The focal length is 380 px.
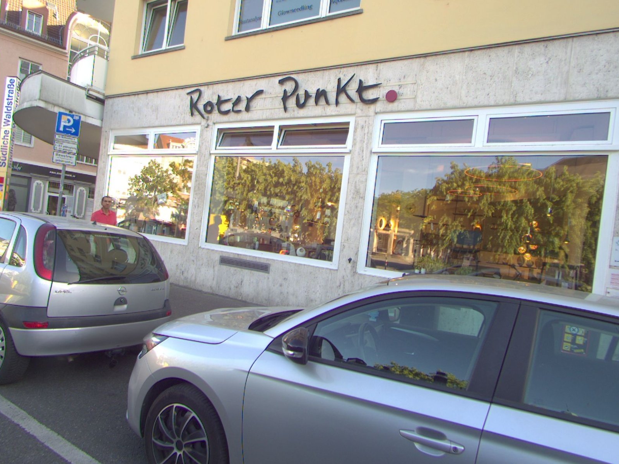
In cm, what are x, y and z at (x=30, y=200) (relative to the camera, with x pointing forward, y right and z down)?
(2306, -1745, -193)

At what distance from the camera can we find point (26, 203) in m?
23.2

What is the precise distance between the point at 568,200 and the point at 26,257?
12332 mm

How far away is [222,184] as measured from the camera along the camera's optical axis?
8.51 meters

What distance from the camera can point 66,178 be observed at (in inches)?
953

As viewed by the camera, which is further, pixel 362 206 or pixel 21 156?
pixel 21 156

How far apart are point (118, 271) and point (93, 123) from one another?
8.05 meters

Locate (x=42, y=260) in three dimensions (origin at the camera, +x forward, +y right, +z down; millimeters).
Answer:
(3142, -2280, 231)

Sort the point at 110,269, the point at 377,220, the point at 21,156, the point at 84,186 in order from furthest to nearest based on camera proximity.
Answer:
the point at 84,186 → the point at 21,156 → the point at 377,220 → the point at 110,269

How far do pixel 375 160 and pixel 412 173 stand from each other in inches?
217

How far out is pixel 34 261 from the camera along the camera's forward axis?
119 inches

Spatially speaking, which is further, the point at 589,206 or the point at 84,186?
the point at 84,186

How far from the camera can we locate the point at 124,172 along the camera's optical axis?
10.3 m

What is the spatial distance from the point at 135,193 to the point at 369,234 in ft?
24.4

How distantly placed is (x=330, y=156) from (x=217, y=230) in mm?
3225

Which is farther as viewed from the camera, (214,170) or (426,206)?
(426,206)

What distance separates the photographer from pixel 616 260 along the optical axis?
16.2 ft

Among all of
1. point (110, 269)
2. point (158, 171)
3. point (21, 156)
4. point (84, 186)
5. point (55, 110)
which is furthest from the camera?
point (84, 186)

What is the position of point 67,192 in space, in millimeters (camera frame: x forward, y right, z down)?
(24741, -16141, -2530)

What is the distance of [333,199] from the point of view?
78.6ft

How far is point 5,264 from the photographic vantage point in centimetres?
318

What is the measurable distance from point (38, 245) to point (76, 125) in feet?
17.3

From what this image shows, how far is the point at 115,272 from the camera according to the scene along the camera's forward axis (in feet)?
11.5
